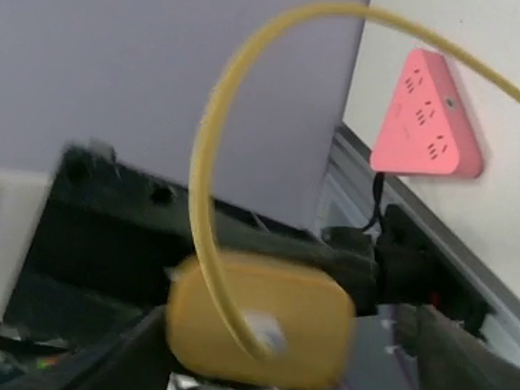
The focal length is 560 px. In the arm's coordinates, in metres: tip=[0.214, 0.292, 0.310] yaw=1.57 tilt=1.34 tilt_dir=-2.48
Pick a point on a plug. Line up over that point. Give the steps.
Plug: pixel (260, 323)
Where the gripper would land: right of the image
Gap right in the image ≈ 0.016 m (measured parallel to the ground, though from here the point appears left of the landing spot)
Gap up in the image ≈ 0.000 m
Image right, in the arm's axes = (cos(yaw), sin(yaw)) = (cos(1.57), sin(1.57)) = (0.001, 1.000)
Image up, in the arm's axes = (-sin(yaw), cos(yaw)) = (-1.000, 0.001)
Move = gap right × image right + gap up × image up = 0.016 × (0.001, 1.000) + 0.000 × (-1.000, 0.001) = (0.000, 0.016) m
New position = tip + move = (0.214, 0.292) + (0.000, 0.016) = (0.214, 0.308) m
Distance to move = √(0.000² + 0.016²) = 0.016 m
Lined up before the move (within 0.02 m)? 0.016 < 0.02, so yes
